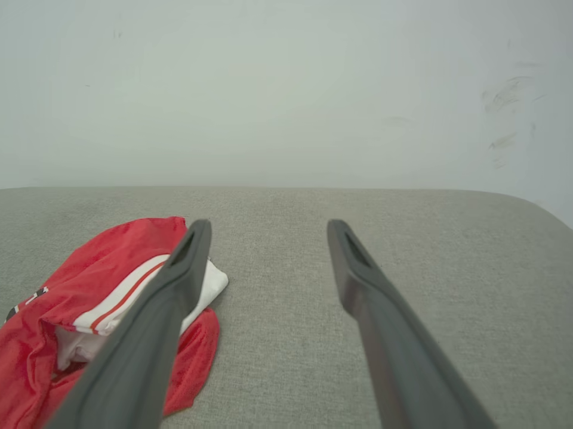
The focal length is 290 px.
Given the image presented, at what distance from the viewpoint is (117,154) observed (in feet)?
2.20

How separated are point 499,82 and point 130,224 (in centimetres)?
65.6

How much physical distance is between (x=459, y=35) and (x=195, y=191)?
20.79 inches

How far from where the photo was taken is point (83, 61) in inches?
22.25

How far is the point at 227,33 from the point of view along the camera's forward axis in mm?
527

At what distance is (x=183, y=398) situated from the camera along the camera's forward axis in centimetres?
20.0

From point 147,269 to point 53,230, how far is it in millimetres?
250

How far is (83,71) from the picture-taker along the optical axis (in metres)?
0.57

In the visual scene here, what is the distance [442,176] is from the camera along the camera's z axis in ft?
2.11

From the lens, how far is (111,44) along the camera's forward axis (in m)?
0.55

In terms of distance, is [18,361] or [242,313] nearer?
[18,361]

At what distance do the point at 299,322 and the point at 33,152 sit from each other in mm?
829

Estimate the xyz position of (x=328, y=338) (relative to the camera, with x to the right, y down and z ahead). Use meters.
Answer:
(0.034, 0.103, 0.245)

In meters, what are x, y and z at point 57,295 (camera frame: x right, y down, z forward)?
(-0.161, 0.058, 0.190)

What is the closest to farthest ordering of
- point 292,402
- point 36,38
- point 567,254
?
point 292,402 → point 567,254 → point 36,38

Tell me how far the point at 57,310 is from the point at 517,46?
0.74 metres

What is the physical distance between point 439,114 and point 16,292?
2.335 feet

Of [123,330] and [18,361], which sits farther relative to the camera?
[18,361]

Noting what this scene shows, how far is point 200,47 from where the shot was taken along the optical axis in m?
0.54

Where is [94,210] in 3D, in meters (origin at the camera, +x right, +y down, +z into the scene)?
(-0.300, -0.007, 0.431)

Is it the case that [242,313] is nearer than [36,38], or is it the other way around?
[242,313]

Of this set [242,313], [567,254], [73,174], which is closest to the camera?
[242,313]

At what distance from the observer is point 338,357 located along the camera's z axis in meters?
0.23
